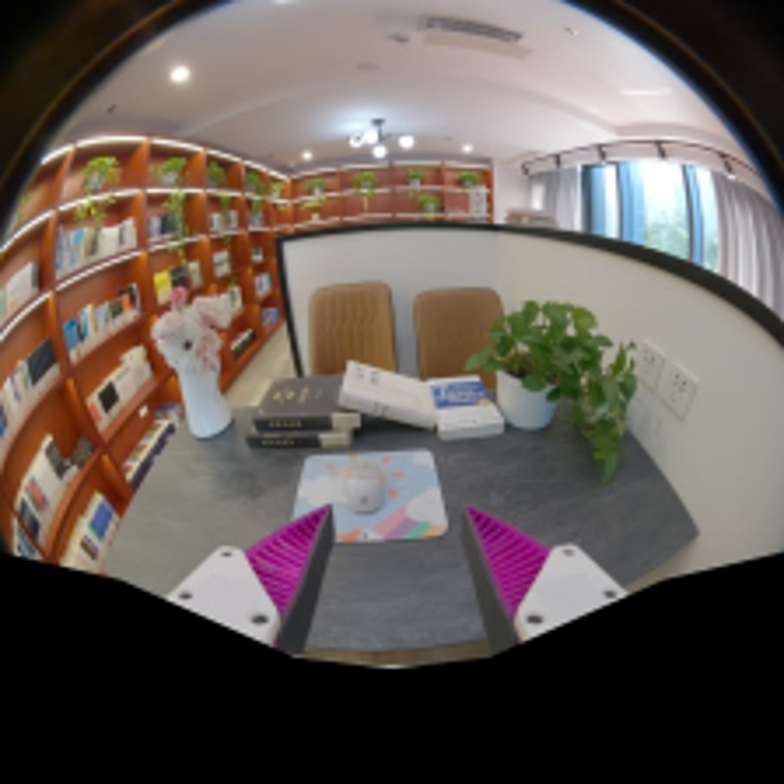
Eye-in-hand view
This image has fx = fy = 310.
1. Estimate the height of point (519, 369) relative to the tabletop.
approx. 5 in
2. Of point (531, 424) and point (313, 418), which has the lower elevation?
point (531, 424)
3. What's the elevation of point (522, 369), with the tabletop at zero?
approx. 5 in
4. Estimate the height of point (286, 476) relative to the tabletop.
approx. 0 in
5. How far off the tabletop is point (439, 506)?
approx. 0 in
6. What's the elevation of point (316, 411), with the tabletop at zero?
approx. 3 in
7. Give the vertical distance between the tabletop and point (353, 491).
approx. 1 in
